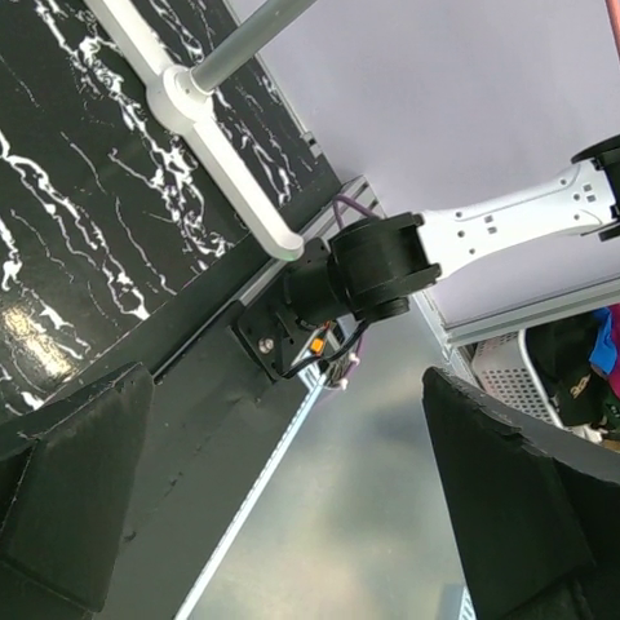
Check whether the end effector's approach axis comes within 0.85 inches of the grey pole near column 256, row 39. Yes or no? No.
Let me know the depth of the grey pole near column 256, row 39. Answer in a sentence. In camera coordinates, the grey pole near column 256, row 39 has a depth of 15.6 inches.
